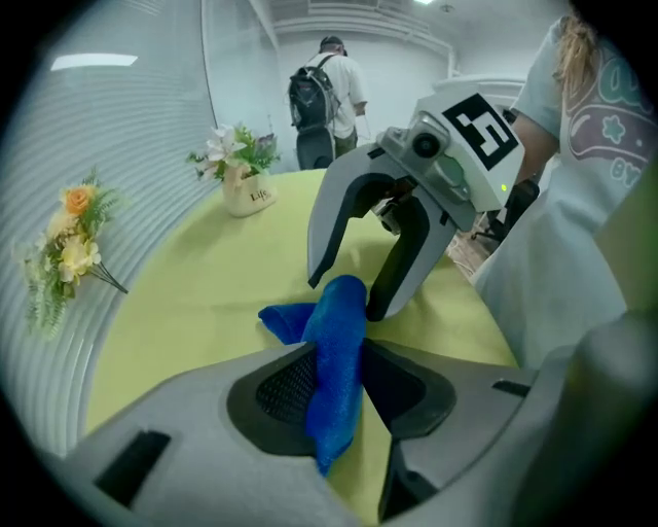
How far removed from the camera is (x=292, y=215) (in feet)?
0.959

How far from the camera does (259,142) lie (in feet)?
0.865

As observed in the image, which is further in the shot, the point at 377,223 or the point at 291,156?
the point at 291,156

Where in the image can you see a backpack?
[326,92]

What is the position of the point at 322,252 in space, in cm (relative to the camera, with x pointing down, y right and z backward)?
(-0.7, -0.7, -9.5)

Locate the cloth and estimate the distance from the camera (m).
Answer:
(335, 381), 0.087 m

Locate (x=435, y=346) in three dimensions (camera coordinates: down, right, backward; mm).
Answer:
(77, 94, -118)

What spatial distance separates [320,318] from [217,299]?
142mm

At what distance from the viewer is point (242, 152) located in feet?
0.729

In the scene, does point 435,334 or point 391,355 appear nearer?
point 391,355

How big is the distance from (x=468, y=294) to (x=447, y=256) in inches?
2.56

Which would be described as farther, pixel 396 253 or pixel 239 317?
pixel 239 317

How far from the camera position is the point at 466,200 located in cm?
9.2

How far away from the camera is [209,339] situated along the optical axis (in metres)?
0.129

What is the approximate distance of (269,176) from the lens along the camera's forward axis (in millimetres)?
324

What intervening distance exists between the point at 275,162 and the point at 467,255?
1.774 meters

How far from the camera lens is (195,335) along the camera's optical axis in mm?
131

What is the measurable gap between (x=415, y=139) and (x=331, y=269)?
153 millimetres

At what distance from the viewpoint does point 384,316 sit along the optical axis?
0.099 meters
